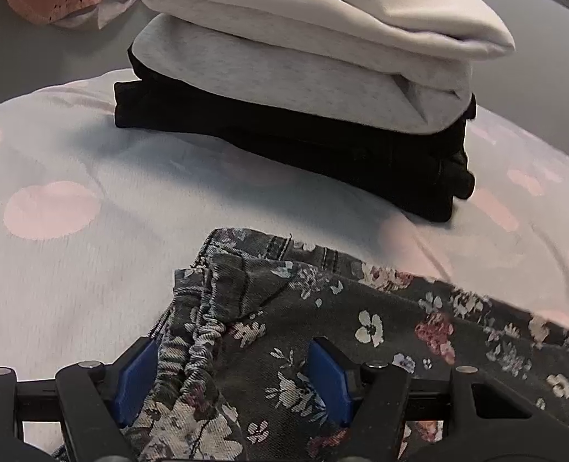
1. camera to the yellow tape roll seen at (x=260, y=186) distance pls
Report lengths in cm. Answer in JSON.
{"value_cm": null}
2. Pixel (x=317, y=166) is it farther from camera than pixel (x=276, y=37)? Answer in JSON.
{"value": true}
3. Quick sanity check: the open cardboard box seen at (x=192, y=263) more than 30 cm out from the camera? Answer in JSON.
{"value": null}
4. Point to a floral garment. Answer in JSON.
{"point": [344, 322]}
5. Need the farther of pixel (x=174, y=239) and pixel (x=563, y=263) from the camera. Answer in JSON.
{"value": "pixel (x=563, y=263)"}
